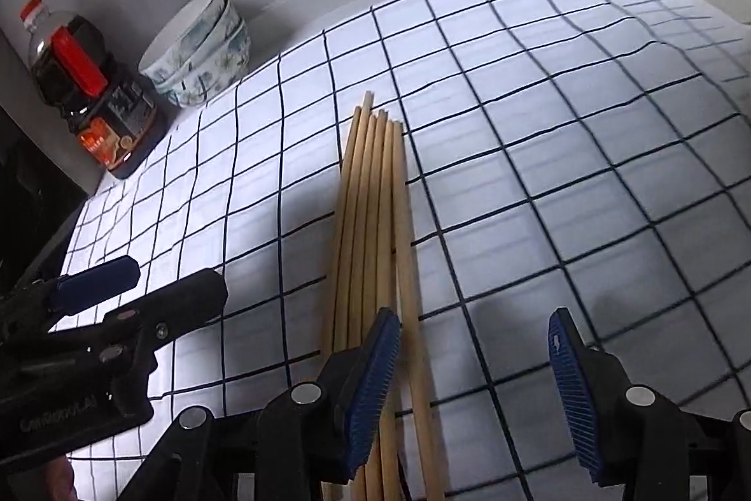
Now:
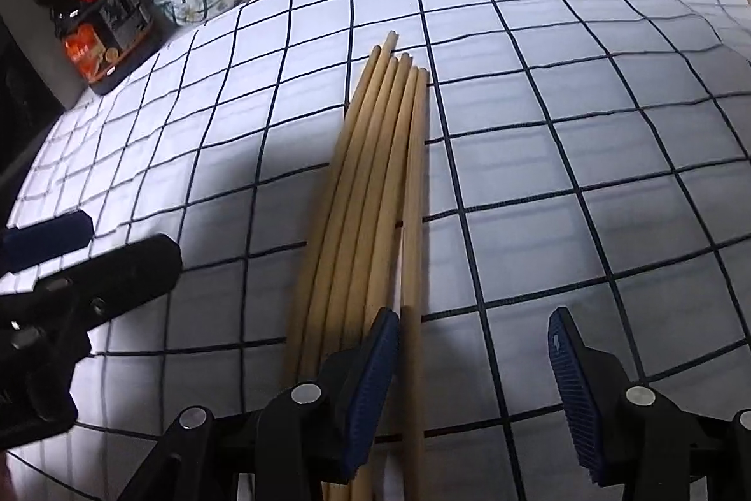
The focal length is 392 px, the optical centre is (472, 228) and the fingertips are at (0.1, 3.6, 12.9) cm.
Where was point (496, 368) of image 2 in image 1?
[479, 347]
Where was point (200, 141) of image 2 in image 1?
[225, 209]
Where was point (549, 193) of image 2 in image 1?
[507, 206]
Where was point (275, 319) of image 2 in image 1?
[310, 338]
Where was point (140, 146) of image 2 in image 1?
[171, 220]
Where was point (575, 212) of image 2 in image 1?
[529, 217]
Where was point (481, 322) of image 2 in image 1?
[463, 314]
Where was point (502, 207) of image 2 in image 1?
[471, 224]
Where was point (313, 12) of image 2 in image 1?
[299, 83]
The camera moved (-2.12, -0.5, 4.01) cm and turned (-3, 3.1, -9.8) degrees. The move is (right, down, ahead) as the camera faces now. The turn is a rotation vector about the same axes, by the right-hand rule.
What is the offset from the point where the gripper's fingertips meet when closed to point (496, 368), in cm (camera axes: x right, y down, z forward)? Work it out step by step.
Same point in image 1: (479, 347)
Lens distortion: small
Without the rotation = (479, 347) rotated by (3, -3.1, 9.8) degrees = (440, 323)
Parallax in x = 440 - 496 = -56 px
Pixels from centre = 440 - 472 = -32 px
Depth = (focal length * move right - pixels from centre * move ahead) / parallax = (392 * (-2.12) - (-32) * 4.01) / (-56) = (-831.04 - (-128.32)) / (-56) = -702.72 / (-56) = 12.5 cm
Right of the camera ~ 0.8 cm
Down from the camera ~ 4.7 cm
From the fingertips = (right, down, depth) - fingertips = (0.8, 4.7, 12.5) - (0.1, 3.6, 12.9) = (0.7, 1.1, -0.4) cm
Between the fingers? yes
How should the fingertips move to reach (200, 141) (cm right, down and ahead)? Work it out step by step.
Same point in image 1: (225, 209)
Lens distortion: too large to triangulate
Estimated depth ~ 18.8 cm
Right of the camera ~ -16.2 cm
Down from the camera ~ -5.2 cm
From the fingertips = (right, down, depth) - fingertips = (-16.2, -5.2, 18.8) - (0.1, 3.6, 12.9) = (-16.3, -8.8, 5.9) cm
Between the fingers? no
